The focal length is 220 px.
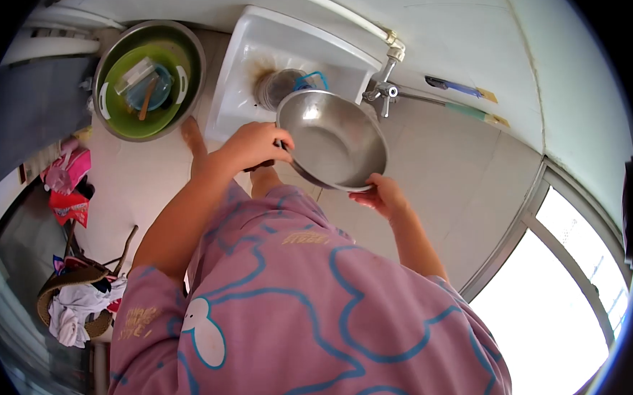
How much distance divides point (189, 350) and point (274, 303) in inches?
3.01

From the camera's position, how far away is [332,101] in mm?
526

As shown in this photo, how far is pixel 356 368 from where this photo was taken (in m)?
0.128

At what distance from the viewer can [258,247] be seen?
0.775 ft

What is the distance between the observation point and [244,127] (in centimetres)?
34.2

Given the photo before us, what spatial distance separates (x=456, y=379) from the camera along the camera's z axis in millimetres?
107

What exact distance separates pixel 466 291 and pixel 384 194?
0.500 metres

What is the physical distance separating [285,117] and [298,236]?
12.07 inches

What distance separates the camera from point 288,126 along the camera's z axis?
0.484 meters

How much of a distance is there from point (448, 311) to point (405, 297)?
5.5 centimetres

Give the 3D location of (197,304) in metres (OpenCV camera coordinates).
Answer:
(-0.093, 0.084, 0.139)

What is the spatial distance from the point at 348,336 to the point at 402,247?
10.95 inches

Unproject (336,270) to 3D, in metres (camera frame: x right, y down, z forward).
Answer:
(0.020, 0.072, 0.207)

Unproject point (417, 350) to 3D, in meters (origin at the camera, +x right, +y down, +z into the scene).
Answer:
(0.086, 0.123, 0.133)

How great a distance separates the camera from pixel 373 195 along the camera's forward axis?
48.3cm

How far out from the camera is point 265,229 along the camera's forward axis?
0.281 meters

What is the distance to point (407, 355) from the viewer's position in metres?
0.131
